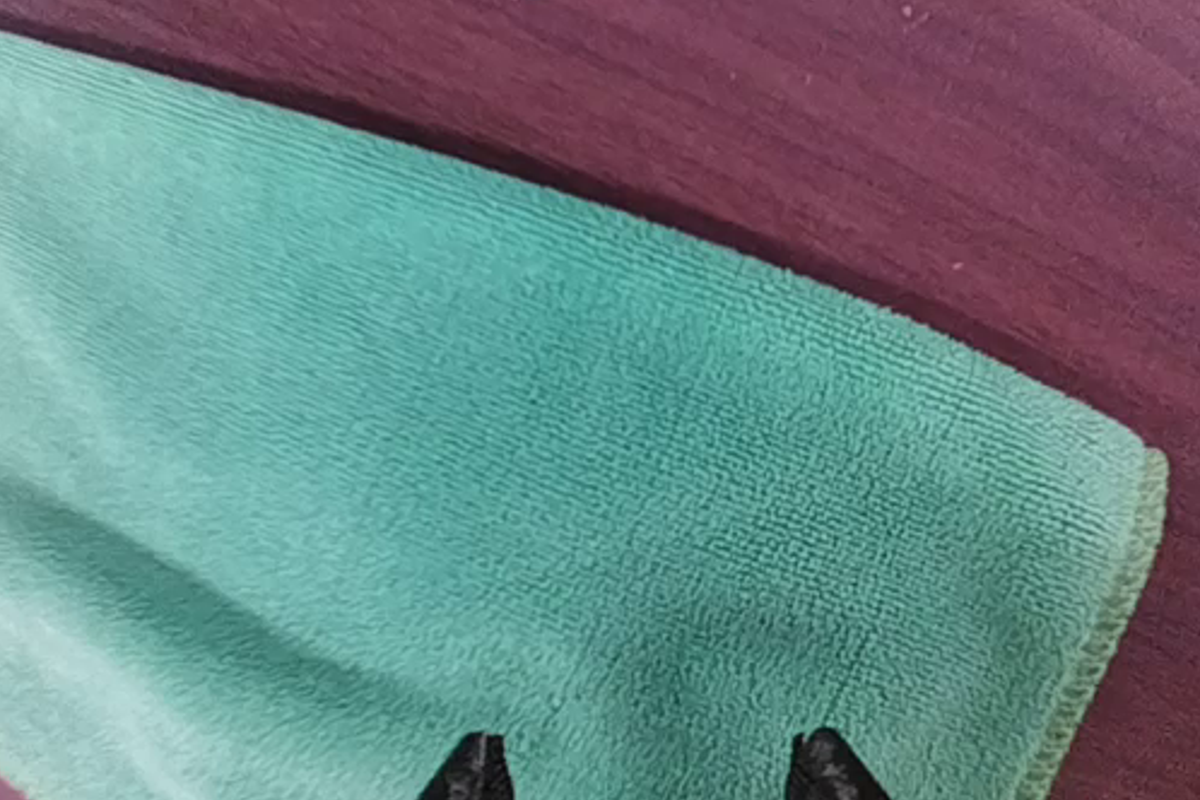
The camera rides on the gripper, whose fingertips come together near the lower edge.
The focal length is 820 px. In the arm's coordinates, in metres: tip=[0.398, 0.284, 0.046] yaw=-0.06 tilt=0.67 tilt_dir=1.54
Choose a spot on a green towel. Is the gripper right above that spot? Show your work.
Green towel: pixel (302, 451)
Spot straight below the gripper: (656, 725)
Error right in the picture: about -0.057 m
Error up in the picture: about 0.044 m
Picture right, in the arm's axes = (cos(yaw), sin(yaw)) = (cos(-0.06), sin(-0.06)) = (0.998, -0.060)
Picture up, in the arm's axes = (-sin(yaw), cos(yaw)) = (0.060, 0.998)
Move = error right * picture right + error up * picture up = -0.057 * (0.998, -0.060) + 0.044 * (0.060, 0.998) = (-0.054, 0.047) m
New position = tip + move = (0.398, 0.284) + (-0.054, 0.047) = (0.344, 0.331) m
Distance to move = sqrt((-0.054)^2 + 0.047^2) = 0.072 m
Lined up (within 0.02 m)? 0.072 >= 0.02, so no
